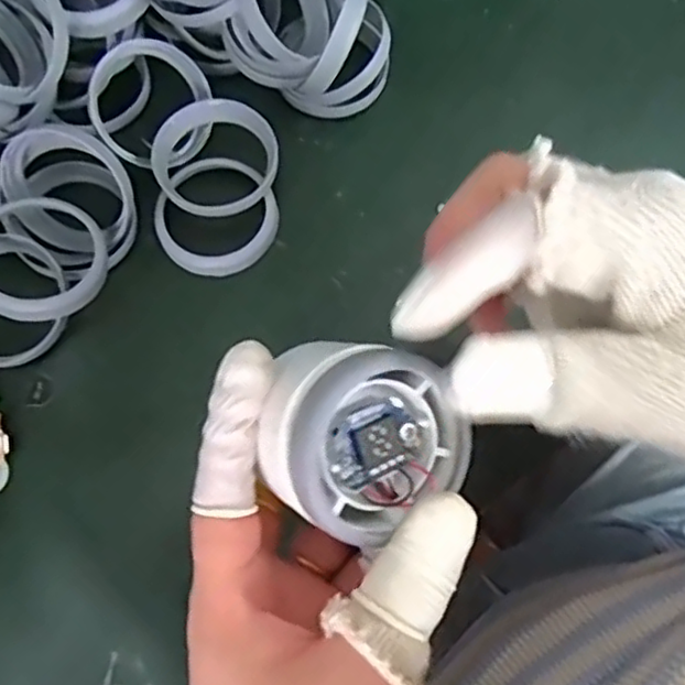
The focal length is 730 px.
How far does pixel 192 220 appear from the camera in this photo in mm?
350

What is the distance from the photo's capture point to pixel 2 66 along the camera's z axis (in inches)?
13.76

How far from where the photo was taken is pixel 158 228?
34.9 cm

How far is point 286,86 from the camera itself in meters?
0.363

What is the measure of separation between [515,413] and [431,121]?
0.226 meters

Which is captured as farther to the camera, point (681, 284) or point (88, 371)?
point (88, 371)

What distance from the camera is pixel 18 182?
0.337 meters

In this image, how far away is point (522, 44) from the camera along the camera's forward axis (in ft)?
1.288

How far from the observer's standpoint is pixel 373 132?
0.378 meters

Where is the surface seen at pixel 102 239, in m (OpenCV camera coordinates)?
(-0.111, -0.048, 0.338)

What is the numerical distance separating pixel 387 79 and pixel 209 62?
92 mm

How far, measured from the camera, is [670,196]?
0.647ft

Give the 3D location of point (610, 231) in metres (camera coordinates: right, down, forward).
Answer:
(0.070, -0.029, 0.191)

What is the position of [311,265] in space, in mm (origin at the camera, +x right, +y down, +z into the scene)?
(-15, -37, 352)

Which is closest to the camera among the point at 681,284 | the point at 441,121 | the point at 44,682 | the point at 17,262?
the point at 681,284

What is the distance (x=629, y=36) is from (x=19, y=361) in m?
0.360

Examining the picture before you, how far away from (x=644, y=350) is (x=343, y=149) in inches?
8.72

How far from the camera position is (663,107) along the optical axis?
397mm

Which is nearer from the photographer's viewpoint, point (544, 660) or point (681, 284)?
point (681, 284)

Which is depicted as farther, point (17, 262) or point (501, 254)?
point (17, 262)

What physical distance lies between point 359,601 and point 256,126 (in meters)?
0.242

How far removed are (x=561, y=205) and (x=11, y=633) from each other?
27.7cm

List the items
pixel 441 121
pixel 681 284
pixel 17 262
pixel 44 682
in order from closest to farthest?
pixel 681 284, pixel 44 682, pixel 17 262, pixel 441 121
